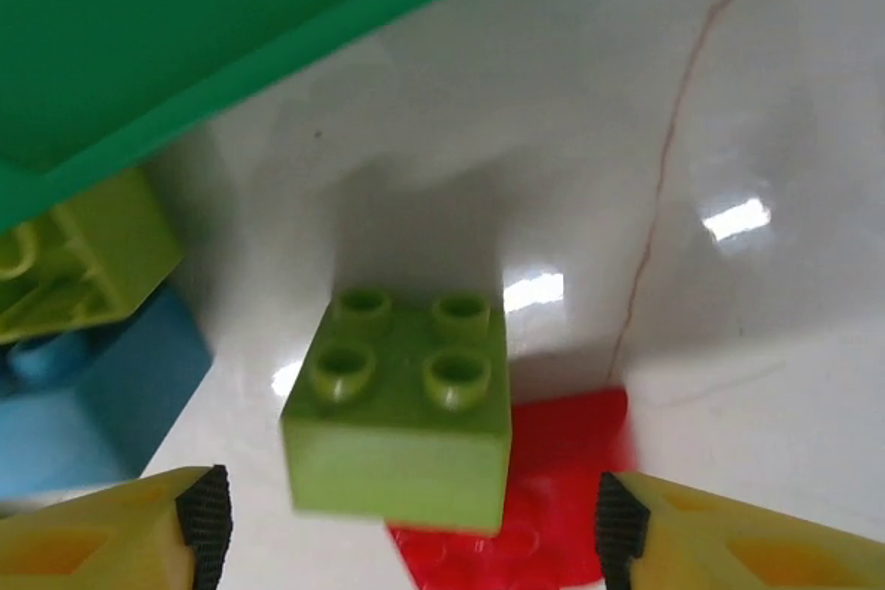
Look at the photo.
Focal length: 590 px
Input: Sweeping the gripper from the image's left edge toward its right edge, which object does it meet first, the lime two-by-two brick seen at (401, 407) or the blue brick seen at (37, 407)?
Output: The blue brick
Input: From the camera's view, which side of the red brick seen at (543, 525) faces away from the lime two-by-two brick seen at (401, 407), right or left, so a sideways reach there won't hit the lime two-by-two brick seen at (401, 407)?
Output: Right
Input: Where should a robot be, left or right of the blue brick seen at (37, 407), to pull it away from the side edge of the picture it's nearest?
Output: Right
